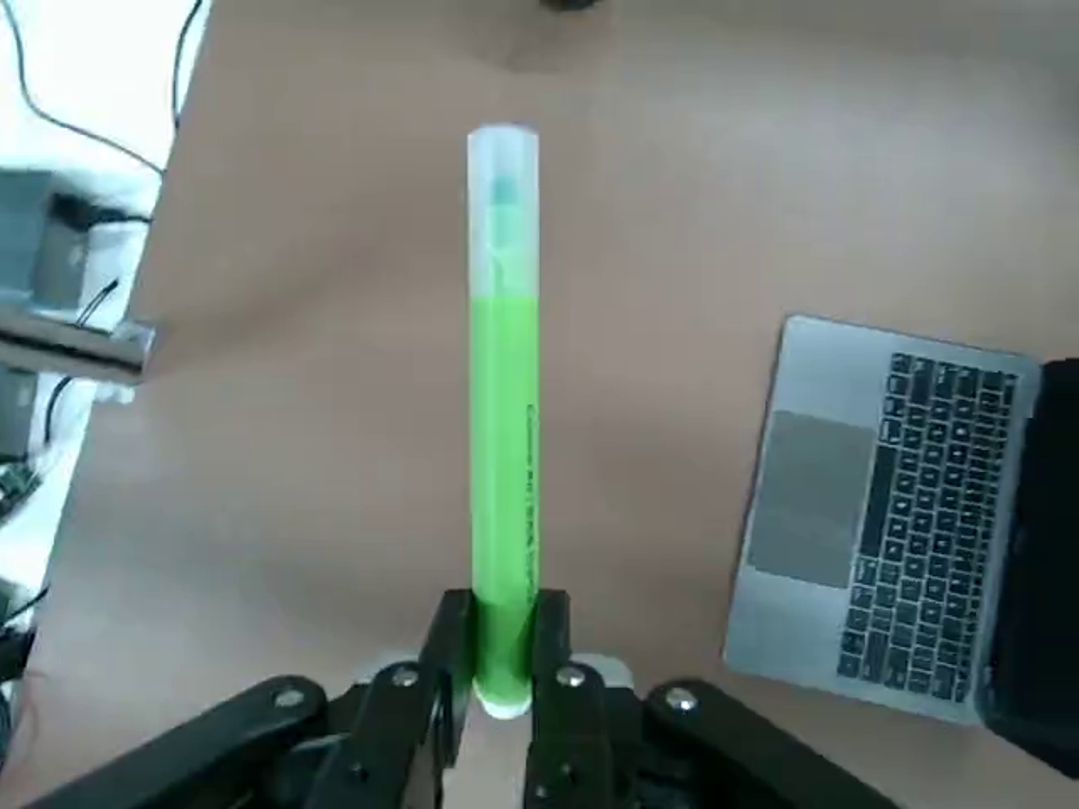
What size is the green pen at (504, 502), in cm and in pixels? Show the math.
Physical size ≈ 12.9 cm
Edge pixels: (502, 125), (506, 717)
Apparent size = √((506 − 502)² + (717 − 125)²) = 592 px
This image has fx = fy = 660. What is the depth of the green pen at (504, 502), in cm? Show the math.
Distance = focal length × physical size / apparent size = 660 × 12.9 / 592 = 14.4 cm
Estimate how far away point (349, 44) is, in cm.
62.2
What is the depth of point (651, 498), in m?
0.562
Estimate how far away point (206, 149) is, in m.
0.625
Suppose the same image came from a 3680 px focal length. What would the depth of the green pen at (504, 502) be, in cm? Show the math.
Distance = focal length × physical size / apparent size = 3680 × 12.9 / 592 = 80.2 cm
